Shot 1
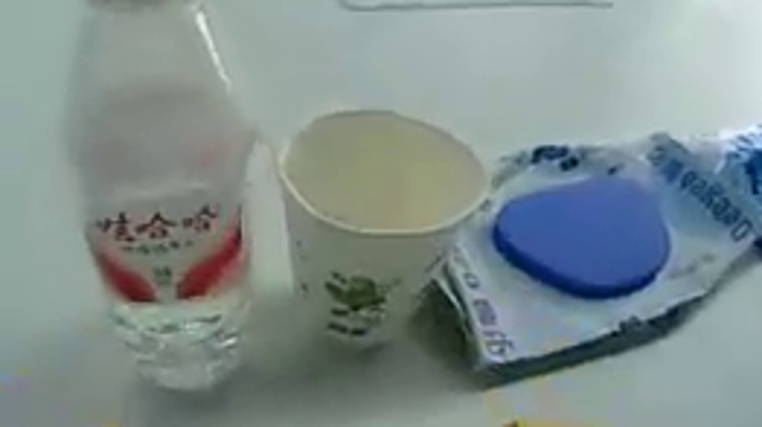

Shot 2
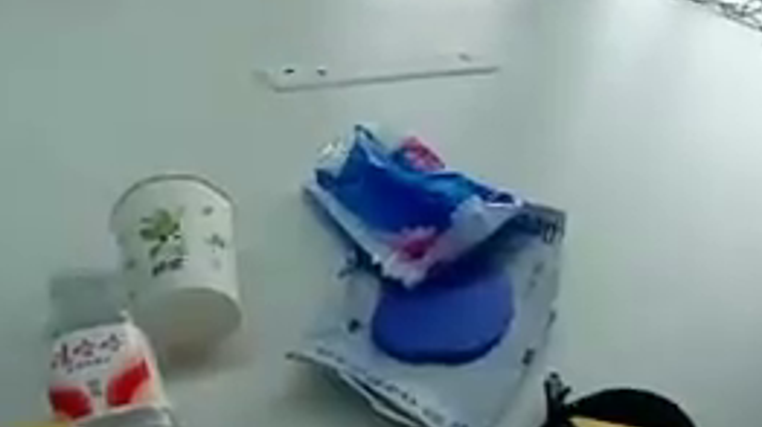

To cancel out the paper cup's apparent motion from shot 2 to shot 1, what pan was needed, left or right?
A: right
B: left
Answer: A
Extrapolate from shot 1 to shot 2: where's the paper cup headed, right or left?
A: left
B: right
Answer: A
